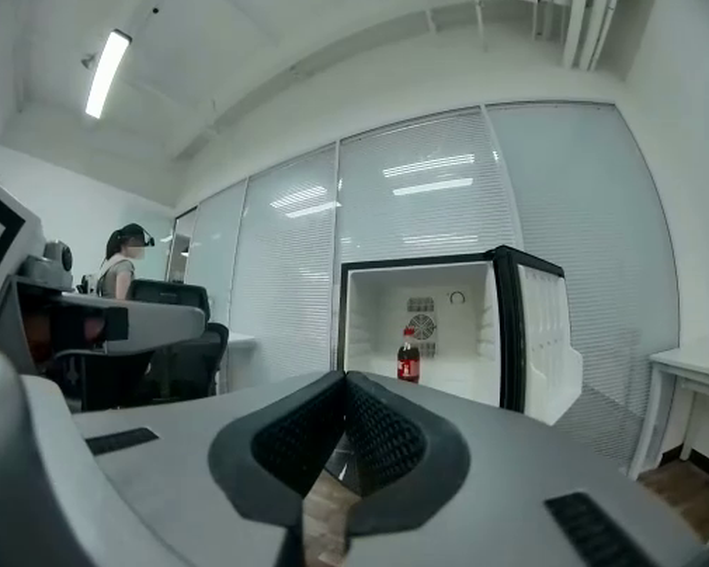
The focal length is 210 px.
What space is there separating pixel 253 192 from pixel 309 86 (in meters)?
1.398

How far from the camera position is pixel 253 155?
1974 millimetres

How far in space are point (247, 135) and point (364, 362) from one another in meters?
2.874

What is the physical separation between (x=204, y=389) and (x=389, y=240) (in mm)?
1244

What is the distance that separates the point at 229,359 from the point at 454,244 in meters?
2.024

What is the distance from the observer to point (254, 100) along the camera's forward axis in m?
1.989

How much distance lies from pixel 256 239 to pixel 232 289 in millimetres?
529

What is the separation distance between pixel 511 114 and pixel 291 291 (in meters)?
1.959

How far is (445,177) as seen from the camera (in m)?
1.131

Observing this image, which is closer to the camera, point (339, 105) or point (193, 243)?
point (339, 105)

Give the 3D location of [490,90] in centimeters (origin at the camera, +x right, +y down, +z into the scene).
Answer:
(98.2, -132.8, 99.6)

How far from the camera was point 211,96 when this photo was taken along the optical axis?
1751 mm

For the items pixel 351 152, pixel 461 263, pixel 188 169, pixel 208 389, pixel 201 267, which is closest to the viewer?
pixel 461 263

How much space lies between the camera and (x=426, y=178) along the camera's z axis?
3.877ft

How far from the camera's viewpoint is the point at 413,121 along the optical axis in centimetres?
124.3

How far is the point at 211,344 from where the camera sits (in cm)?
78.3

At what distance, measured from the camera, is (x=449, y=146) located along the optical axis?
112.7 cm

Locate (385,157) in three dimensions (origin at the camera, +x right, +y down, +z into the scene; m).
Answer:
(0.219, -0.862, 1.311)

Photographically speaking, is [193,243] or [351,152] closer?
[351,152]

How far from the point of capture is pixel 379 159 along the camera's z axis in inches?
52.19

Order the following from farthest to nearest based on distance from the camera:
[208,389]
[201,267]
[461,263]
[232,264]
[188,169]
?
[188,169], [201,267], [232,264], [208,389], [461,263]

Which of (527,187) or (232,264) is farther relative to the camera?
(232,264)

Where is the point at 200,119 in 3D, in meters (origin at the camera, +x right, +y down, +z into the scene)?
(-2.177, -2.268, 2.057)
